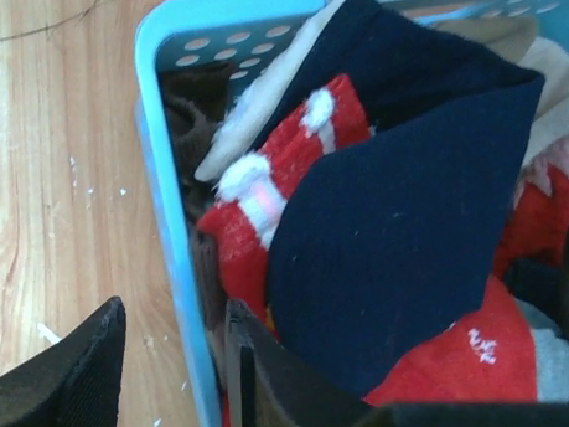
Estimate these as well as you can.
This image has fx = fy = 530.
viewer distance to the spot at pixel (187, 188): 18.9 cm
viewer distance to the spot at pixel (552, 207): 27.2 cm
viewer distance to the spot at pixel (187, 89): 20.2 cm
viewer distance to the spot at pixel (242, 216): 14.5 cm
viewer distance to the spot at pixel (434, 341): 19.7 cm
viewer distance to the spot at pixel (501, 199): 19.5 cm
